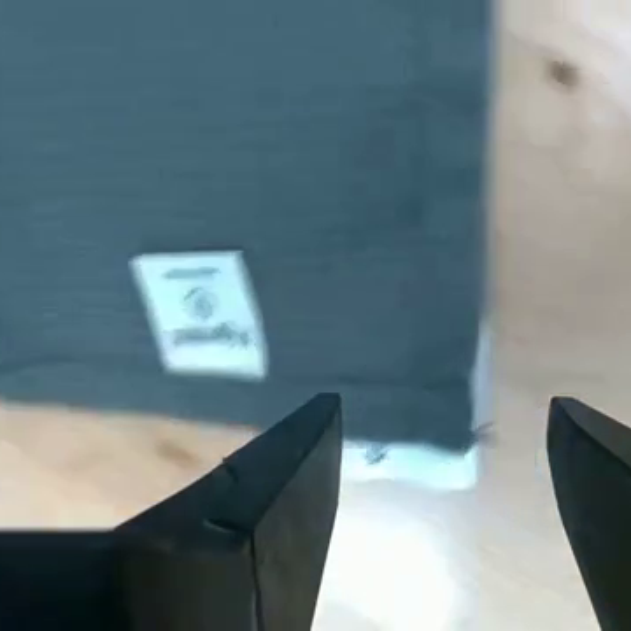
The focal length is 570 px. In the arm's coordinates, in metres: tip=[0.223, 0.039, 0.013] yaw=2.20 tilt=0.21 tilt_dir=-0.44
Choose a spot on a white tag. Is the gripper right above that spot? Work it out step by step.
White tag: pixel (198, 314)
Going straight down, the gripper lands at: (459, 361)
Gap right in the picture: about -0.060 m
Gap up in the picture: about 0.008 m
Picture right, in the arm's axes = (cos(yaw), sin(yaw)) = (cos(2.20), sin(2.20)) = (-0.589, 0.808)
Picture up, in the arm's axes = (-sin(yaw), cos(yaw)) = (-0.808, -0.589)
Move = gap right * picture right + gap up * picture up = -0.060 * (-0.589, 0.808) + 0.008 * (-0.808, -0.589) = (0.029, -0.053) m
Target = tip + move = (0.223, 0.039) + (0.029, -0.053) = (0.252, -0.014) m
Length of the move = sqrt(0.029^2 + (-0.053)^2) = 0.060 m
Lined up (within 0.02 m)? 0.060 >= 0.02, so no
